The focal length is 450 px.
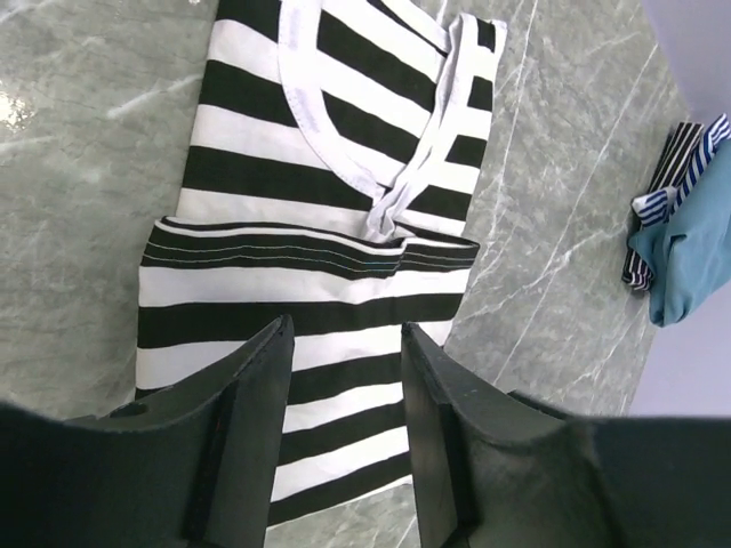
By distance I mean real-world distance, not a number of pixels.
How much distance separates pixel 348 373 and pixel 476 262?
0.16 meters

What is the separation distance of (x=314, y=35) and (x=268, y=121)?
54mm

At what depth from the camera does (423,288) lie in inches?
11.80

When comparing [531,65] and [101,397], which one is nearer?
[101,397]

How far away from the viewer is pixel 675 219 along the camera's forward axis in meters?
0.48

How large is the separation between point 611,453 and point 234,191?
0.21 metres

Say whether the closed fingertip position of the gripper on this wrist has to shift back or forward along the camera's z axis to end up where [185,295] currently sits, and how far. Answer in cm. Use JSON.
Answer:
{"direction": "forward", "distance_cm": 5.6}

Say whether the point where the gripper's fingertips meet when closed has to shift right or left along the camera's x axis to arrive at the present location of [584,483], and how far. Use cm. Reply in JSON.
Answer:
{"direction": "right", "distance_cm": 2.2}

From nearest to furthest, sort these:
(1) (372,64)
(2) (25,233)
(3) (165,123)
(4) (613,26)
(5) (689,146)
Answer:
(2) (25,233) → (3) (165,123) → (1) (372,64) → (4) (613,26) → (5) (689,146)

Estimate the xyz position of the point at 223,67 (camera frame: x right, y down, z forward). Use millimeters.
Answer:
(-66, -98, 208)

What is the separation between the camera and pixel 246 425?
92mm

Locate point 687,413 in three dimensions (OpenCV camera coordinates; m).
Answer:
(0.490, 0.208, 0.670)

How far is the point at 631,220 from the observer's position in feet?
1.82

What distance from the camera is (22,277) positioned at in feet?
0.59

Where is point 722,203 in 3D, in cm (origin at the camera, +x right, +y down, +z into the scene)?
(40.6, -8.3, 50.0)

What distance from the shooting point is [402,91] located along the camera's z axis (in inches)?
11.09

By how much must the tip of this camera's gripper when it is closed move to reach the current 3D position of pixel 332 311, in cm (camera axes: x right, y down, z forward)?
(-1.2, 0.2, 11.1)

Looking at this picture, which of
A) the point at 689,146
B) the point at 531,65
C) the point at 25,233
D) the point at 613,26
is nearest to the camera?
the point at 25,233

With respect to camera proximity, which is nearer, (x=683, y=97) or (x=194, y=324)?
(x=194, y=324)

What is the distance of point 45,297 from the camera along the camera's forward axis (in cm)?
18.6

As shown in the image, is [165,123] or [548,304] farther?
[548,304]

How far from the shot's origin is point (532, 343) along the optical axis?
45.8 centimetres

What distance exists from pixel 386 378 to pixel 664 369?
2.052ft

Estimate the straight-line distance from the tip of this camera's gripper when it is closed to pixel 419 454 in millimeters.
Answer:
57

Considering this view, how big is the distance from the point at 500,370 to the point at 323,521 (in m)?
0.21

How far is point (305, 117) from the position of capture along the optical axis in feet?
0.79

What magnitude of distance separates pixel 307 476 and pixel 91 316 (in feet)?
0.49
